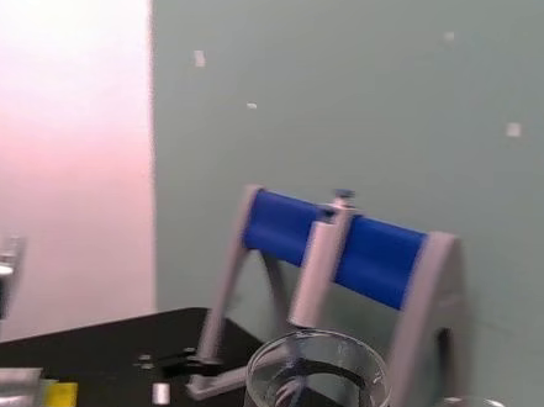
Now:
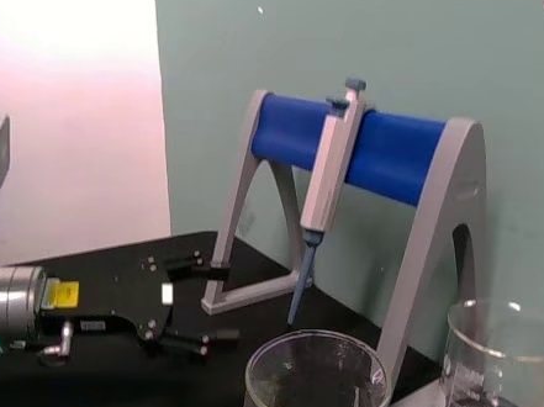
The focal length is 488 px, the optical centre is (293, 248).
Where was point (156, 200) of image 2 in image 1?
[142, 271]
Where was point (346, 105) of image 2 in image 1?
[335, 212]
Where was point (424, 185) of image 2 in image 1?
[409, 290]
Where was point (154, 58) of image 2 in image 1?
[148, 137]
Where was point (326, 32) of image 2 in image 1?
[314, 132]
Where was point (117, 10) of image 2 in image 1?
[115, 93]
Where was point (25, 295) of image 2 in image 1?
[23, 400]
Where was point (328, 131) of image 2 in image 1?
[318, 235]
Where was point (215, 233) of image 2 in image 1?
[201, 313]
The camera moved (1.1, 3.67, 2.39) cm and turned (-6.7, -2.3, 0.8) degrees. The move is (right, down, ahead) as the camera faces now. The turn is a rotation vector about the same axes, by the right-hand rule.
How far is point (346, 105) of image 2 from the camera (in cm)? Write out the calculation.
Same point in image 1: (335, 212)
Lens distortion: small
Without the rotation = (335, 212) rotated by (6.7, 2.3, -0.8) degrees = (355, 153)
Parallax in y = 153 - 105 = 48 px
Pixels from centre = 153 - 248 = -95 px
Depth = (focal length × move down - pixels from centre × move ahead) / parallax = (488 × 3.67 - (-95) × 2.39) / 48 = (1790.96 - (-227.05)) / 48 = 2018.01 / 48 = 42.0 cm
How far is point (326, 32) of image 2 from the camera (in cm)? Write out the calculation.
Same point in image 1: (314, 132)
Lens distortion: small
Without the rotation = (314, 132) rotated by (6.7, 2.3, -0.8) degrees = (333, 69)
Parallax in y = 69 - 32 = 37 px
Pixels from centre = 69 - 248 = -179 px
Depth = (focal length × move down - pixels from centre × move ahead) / parallax = (488 × 3.67 - (-179) × 2.39) / 37 = (1790.96 - (-427.81)) / 37 = 2218.77 / 37 = 60.0 cm
